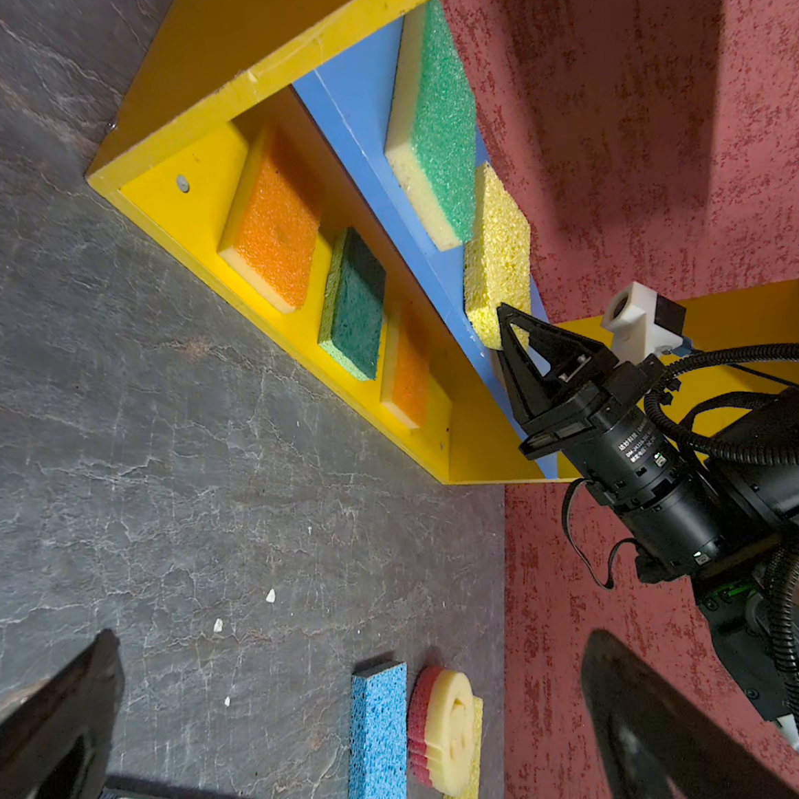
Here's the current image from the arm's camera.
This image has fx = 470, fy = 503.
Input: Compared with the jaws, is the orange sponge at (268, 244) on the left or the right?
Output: left
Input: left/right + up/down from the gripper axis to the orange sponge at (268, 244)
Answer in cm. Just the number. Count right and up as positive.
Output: -5.3, 3.1
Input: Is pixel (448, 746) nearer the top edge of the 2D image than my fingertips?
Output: no
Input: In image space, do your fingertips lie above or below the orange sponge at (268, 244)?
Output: below
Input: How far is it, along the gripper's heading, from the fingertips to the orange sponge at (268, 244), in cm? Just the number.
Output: 26.5
